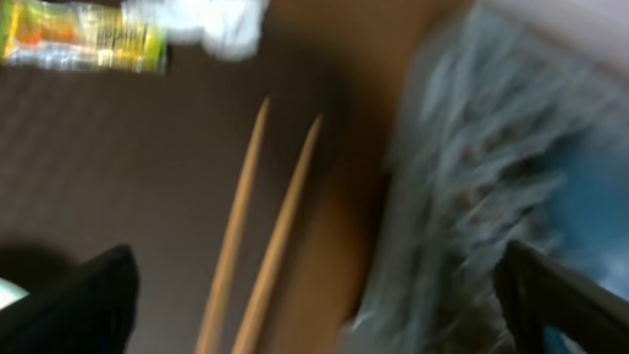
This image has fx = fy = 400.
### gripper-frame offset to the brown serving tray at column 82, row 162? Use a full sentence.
The fingertips will meet the brown serving tray at column 82, row 162 after a gripper-frame move of 18.5 cm to the left, 8.3 cm down and 20.6 cm forward.

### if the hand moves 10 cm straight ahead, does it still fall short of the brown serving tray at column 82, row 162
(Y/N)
Y

